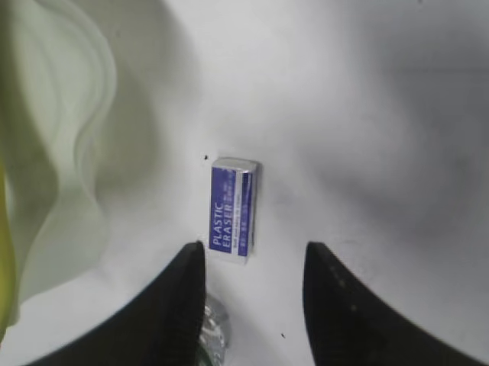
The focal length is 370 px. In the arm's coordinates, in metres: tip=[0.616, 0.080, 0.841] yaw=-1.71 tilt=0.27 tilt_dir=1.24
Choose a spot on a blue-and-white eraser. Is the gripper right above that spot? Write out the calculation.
Blue-and-white eraser: at (233, 187)
Where the gripper would land: (288, 190)
Error right in the picture: about -0.026 m
Error up in the picture: about 0.002 m
Picture right, in the arm's axes = (cos(yaw), sin(yaw)) = (cos(-1.71), sin(-1.71)) = (-0.139, -0.990)
Picture up, in the arm's axes = (-sin(yaw), cos(yaw)) = (0.990, -0.139)
Move = error right * picture right + error up * picture up = -0.026 * (-0.139, -0.990) + 0.002 * (0.990, -0.139) = (0.006, 0.025) m
New position = tip + move = (0.616, 0.080) + (0.006, 0.025) = (0.622, 0.105) m
Length of the move = sqrt(0.006^2 + 0.025^2) = 0.026 m
Lined up (within 0.02 m)? 0.026 >= 0.02, so no
